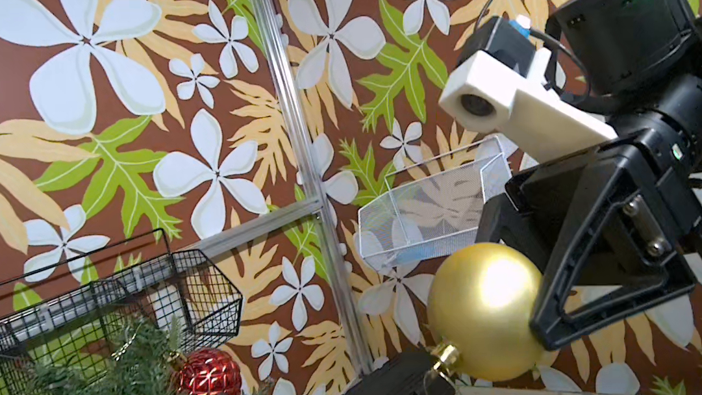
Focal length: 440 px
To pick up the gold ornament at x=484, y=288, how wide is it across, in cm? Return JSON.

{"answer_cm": 4.4}

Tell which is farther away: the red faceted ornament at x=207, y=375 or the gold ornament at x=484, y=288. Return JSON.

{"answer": "red faceted ornament"}

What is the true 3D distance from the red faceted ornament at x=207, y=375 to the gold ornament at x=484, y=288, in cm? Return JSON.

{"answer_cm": 24.3}

